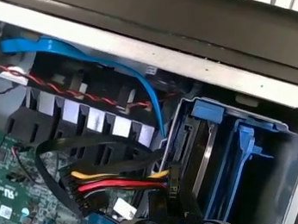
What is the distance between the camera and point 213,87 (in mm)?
190

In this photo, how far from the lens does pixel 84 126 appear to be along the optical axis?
0.258 meters

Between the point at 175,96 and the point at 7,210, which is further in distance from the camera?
the point at 7,210

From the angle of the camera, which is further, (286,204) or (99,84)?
(99,84)

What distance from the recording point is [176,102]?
23.2cm

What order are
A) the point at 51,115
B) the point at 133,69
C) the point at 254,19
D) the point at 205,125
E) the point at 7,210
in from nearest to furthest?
the point at 254,19 → the point at 205,125 → the point at 133,69 → the point at 51,115 → the point at 7,210

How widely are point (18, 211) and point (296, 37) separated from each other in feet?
0.997

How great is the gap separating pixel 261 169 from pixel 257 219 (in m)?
0.033

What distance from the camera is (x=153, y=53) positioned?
0.563ft

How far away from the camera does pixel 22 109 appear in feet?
0.856

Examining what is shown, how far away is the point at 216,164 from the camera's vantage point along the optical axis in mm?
224

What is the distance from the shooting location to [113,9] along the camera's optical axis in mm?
173

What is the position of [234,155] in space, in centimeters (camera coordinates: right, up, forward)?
(5.6, -2.8, 22.0)

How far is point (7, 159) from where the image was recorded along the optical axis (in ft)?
1.126

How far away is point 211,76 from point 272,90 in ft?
0.098

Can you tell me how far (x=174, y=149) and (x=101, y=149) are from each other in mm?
80

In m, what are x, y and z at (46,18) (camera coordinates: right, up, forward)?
(-0.055, 0.050, 0.180)
